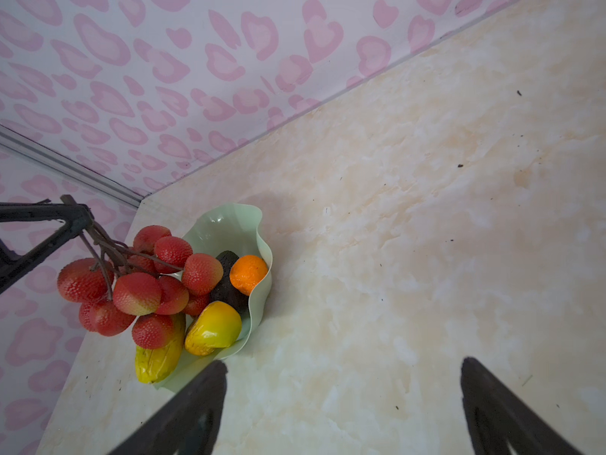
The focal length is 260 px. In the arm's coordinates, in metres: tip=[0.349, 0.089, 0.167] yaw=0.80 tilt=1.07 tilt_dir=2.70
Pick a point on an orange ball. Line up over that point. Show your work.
Orange ball: at (248, 272)
Going straight down, the gripper lands at: (435, 377)
Offset right in the picture: about -0.187 m
Offset up in the picture: about 0.105 m
Picture right, in the arm's axes = (cos(yaw), sin(yaw)) = (cos(0.80), sin(0.80)) = (0.697, 0.717)
Picture up, in the arm's axes = (-sin(yaw), cos(yaw)) = (-0.717, 0.697)
Move = offset right * picture right + offset up * picture up = -0.187 * (0.697, 0.717) + 0.105 * (-0.717, 0.697) = (-0.206, -0.061) m
Goal = tip + move = (0.349, 0.089) + (-0.206, -0.061) = (0.143, 0.028) m
Distance to move = sqrt((-0.206)^2 + (-0.061)^2) = 0.215 m
Already lined up (within 0.02 m)? 0.215 >= 0.02, so no
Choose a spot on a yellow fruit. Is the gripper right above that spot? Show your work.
Yellow fruit: at (213, 332)
Going straight down, the gripper lands at: (435, 377)
Offset right in the picture: about -0.199 m
Offset up in the picture: about 0.040 m
Picture right, in the arm's axes = (cos(yaw), sin(yaw)) = (cos(0.80), sin(0.80)) = (0.697, 0.717)
Picture up, in the arm's axes = (-sin(yaw), cos(yaw)) = (-0.717, 0.697)
Move = offset right * picture right + offset up * picture up = -0.199 * (0.697, 0.717) + 0.040 * (-0.717, 0.697) = (-0.167, -0.115) m
Goal = tip + move = (0.349, 0.089) + (-0.167, -0.115) = (0.182, -0.026) m
Distance to move = sqrt((-0.167)^2 + (-0.115)^2) = 0.203 m
Lined up (within 0.02 m)? 0.203 >= 0.02, so no
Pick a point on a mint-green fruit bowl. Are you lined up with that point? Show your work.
Mint-green fruit bowl: at (225, 229)
Going straight down, the gripper lands at: (435, 377)
Offset right in the picture: about -0.260 m
Offset up in the picture: about 0.183 m
Picture right, in the arm's axes = (cos(yaw), sin(yaw)) = (cos(0.80), sin(0.80)) = (0.697, 0.717)
Picture up, in the arm's axes = (-sin(yaw), cos(yaw)) = (-0.717, 0.697)
Move = offset right * picture right + offset up * picture up = -0.260 * (0.697, 0.717) + 0.183 * (-0.717, 0.697) = (-0.312, -0.059) m
Goal = tip + move = (0.349, 0.089) + (-0.312, -0.059) = (0.037, 0.030) m
Distance to move = sqrt((-0.312)^2 + (-0.059)^2) = 0.318 m
Lined up (within 0.02 m)? 0.318 >= 0.02, so no
